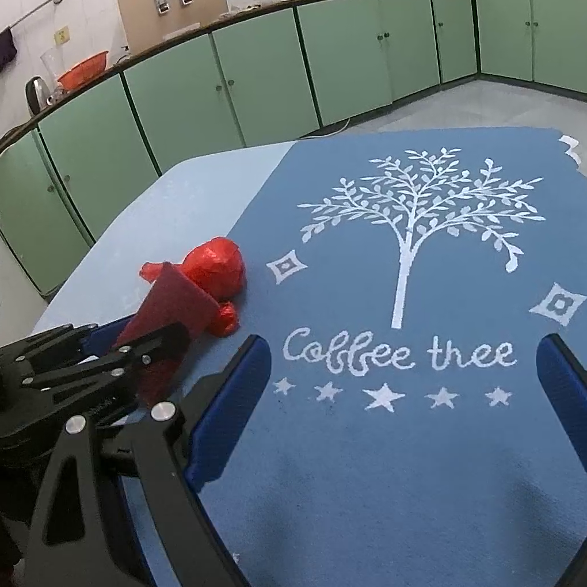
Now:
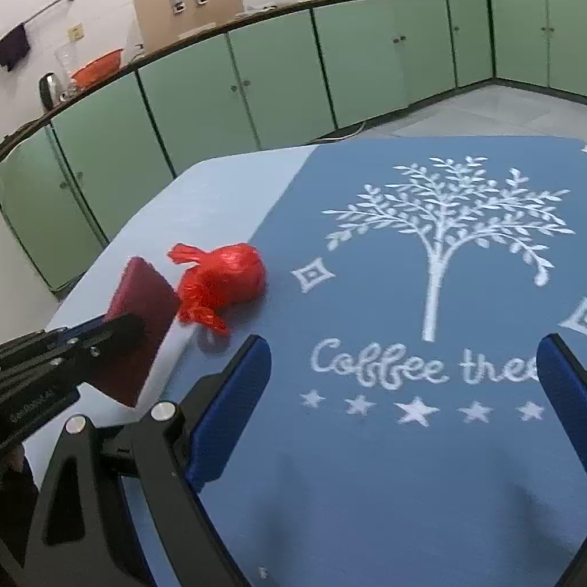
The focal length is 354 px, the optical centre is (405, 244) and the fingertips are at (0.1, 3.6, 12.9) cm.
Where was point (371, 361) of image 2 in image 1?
[340, 348]
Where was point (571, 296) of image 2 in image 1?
[542, 282]
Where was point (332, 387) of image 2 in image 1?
[302, 375]
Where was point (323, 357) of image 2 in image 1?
[294, 345]
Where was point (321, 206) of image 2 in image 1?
[297, 200]
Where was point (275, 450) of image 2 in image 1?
[250, 438]
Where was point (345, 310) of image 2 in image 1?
[317, 300]
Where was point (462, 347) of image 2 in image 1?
[431, 334]
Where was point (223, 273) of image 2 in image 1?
[203, 268]
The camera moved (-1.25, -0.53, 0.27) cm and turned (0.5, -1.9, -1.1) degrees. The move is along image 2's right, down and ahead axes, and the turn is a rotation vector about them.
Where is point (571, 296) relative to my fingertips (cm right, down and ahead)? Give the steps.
Same point in image 1: (542, 282)
Lens distortion: too large to triangulate
Estimated depth ≈ 20.0 cm
Right of the camera ≈ 10.3 cm
Down from the camera ≈ 3.2 cm
From the fingertips = (right, down, depth) − fingertips = (10.3, 3.2, 20.0) − (0.1, 3.6, 12.9) = (10.2, -0.4, 7.1) cm
Between the fingers? no
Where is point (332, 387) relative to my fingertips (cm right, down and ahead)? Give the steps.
Same point in image 1: (302, 375)
Lens distortion: too large to triangulate
Estimated depth ≈ 18.0 cm
Right of the camera ≈ -4.0 cm
Down from the camera ≈ 7.9 cm
From the fingertips = (right, down, depth) − fingertips = (-4.0, 7.9, 18.0) − (0.1, 3.6, 12.9) = (-4.1, 4.3, 5.1) cm
Between the fingers? no
